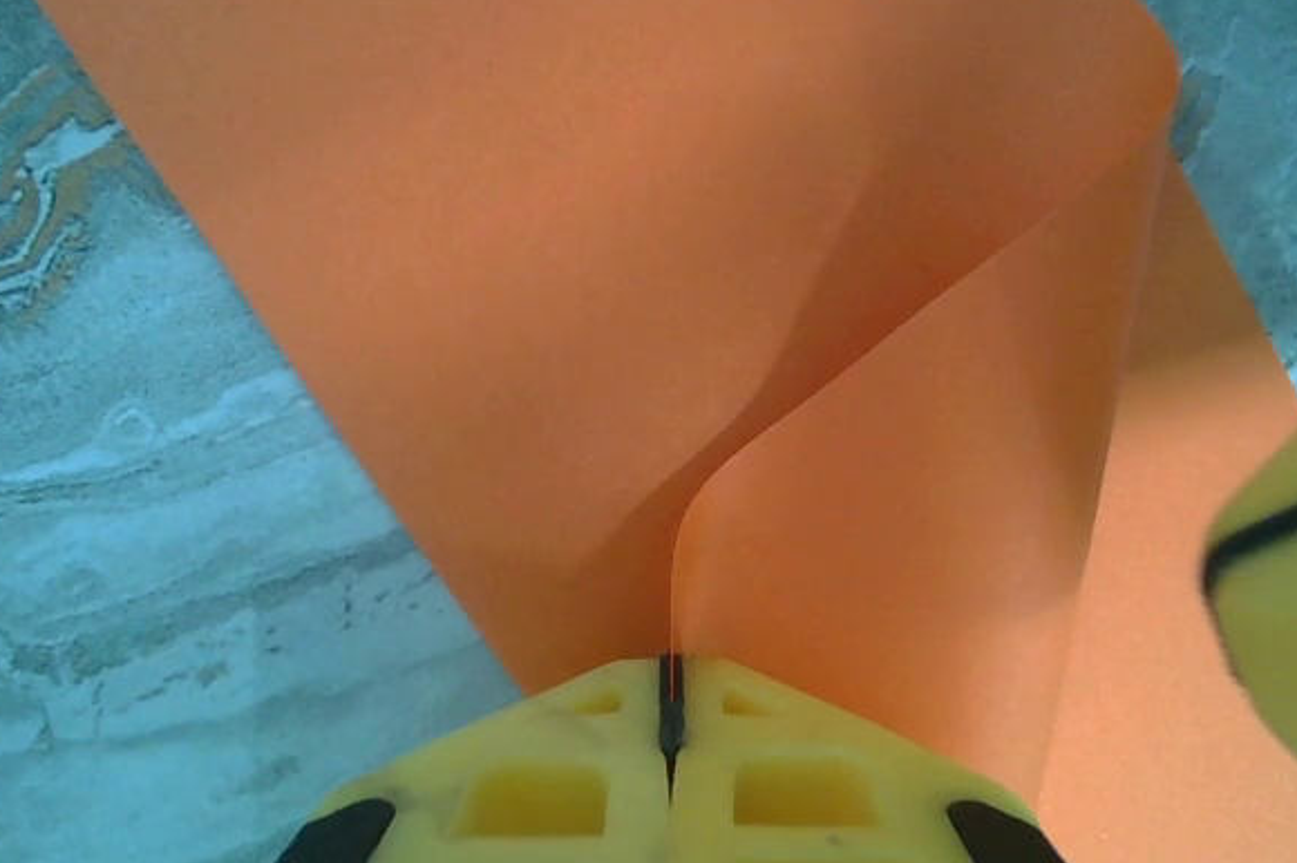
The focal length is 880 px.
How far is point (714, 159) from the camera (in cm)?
9.2
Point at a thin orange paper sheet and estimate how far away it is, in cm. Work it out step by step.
Location: (683, 202)
Opposite edges: (411, 529), (1146, 15)
Size in pixels = √((1146 − 411)² + (529 − 15)²) = 897 px
Physical size ≈ 9.9 cm
Distance = focal length × physical size / size in pixels = 880 × 9.9 / 897 = 9.7 cm
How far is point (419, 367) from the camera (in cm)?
8.9
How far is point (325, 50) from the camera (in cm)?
8.5
